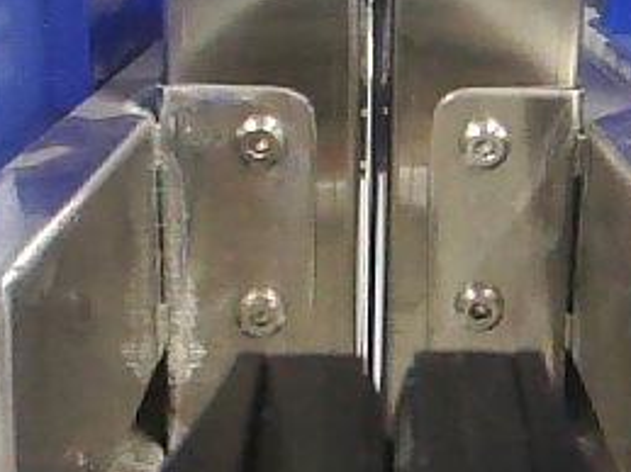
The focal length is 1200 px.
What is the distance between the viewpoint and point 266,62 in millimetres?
289

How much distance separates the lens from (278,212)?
1.027 ft

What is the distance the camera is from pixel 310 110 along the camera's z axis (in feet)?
0.969

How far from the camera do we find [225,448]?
9.7cm

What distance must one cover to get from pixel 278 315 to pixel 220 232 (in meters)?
0.027

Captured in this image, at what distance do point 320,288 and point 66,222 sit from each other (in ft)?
0.324

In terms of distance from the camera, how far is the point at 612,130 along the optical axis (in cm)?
32.1

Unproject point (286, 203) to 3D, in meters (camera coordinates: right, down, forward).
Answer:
(-0.008, -0.009, 0.310)

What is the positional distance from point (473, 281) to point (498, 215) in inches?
0.84

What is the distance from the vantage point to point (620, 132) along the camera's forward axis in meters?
0.318

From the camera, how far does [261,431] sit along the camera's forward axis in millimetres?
99

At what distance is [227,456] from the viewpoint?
95 millimetres

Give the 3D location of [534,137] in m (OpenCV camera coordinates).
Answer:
(0.057, -0.026, 0.311)

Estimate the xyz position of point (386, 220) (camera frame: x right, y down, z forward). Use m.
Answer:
(0.020, -0.004, 0.335)

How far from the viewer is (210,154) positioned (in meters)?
0.318
